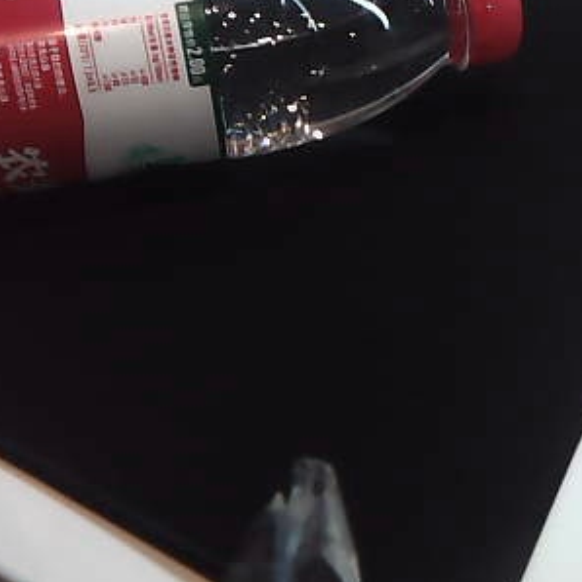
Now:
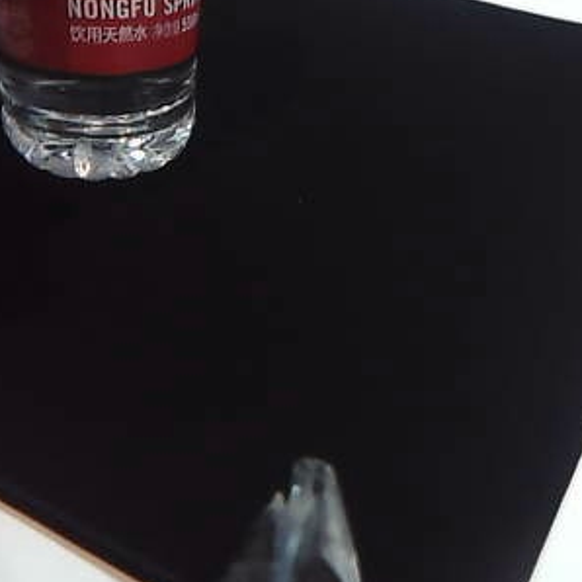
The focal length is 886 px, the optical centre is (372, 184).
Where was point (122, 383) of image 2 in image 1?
[136, 351]
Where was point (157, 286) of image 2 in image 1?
[168, 252]
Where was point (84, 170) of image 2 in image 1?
moved
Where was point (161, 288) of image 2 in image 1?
[172, 254]
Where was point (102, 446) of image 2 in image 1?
[118, 414]
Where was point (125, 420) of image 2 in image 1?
[141, 388]
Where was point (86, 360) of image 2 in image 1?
[100, 327]
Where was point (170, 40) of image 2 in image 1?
moved
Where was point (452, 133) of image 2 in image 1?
[464, 94]
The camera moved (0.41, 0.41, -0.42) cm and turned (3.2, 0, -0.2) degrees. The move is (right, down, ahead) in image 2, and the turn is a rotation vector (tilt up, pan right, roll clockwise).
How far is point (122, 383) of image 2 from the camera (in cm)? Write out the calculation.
Same point in image 1: (136, 351)
Lens distortion: small
Without the rotation = (136, 351) rotated by (-3.2, 0, 0.2) degrees = (132, 402)
Parallax in y = 402 - 383 = 19 px
Pixels from centre = 402 - 184 = 218 px
Depth = (focal length * move down - pixels from centre * move ahead) / parallax = (886 * 0.41 - 218 * (-0.42)) / 19 = (363.26 - (-91.56)) / 19 = 454.82 / 19 = 23.9 cm
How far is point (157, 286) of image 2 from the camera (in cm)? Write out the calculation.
Same point in image 1: (168, 252)
Lens distortion: small
Without the rotation = (168, 252) rotated by (-3.2, 0, 0.2) degrees = (166, 301)
Parallax in y = 301 - 286 = 15 px
Pixels from centre = 301 - 184 = 117 px
Depth = (focal length * move down - pixels from centre * move ahead) / parallax = (886 * 0.41 - 117 * (-0.42)) / 15 = (363.26 - (-49.14)) / 15 = 412.4 / 15 = 27.5 cm
